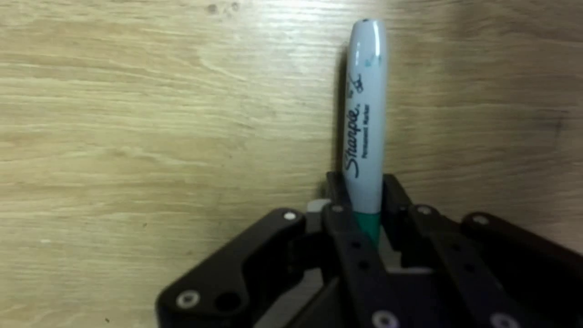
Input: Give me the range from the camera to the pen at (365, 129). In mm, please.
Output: About 149 mm
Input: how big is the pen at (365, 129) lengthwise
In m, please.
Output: About 0.086 m
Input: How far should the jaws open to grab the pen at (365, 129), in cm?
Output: About 1.8 cm
